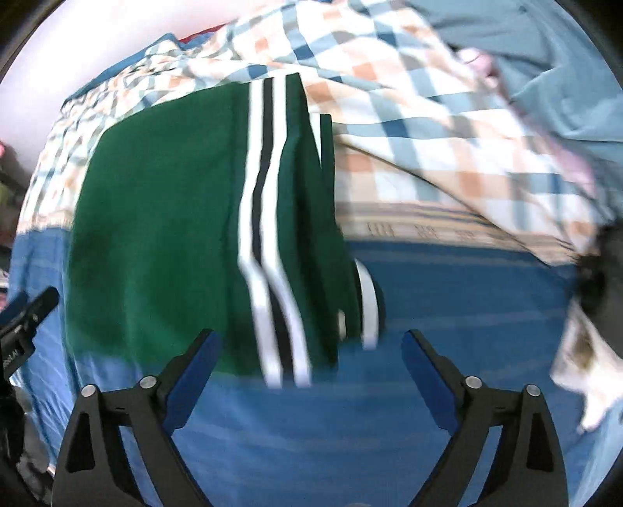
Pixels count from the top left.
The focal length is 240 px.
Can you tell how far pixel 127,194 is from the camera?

approximately 18.4cm

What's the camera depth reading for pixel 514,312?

approximately 18.0cm

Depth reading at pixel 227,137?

approximately 18.8cm

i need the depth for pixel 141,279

approximately 17.4cm

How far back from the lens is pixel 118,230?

approximately 18.4cm

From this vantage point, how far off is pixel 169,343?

approximately 17.0cm

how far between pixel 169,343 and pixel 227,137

approximately 18.7cm

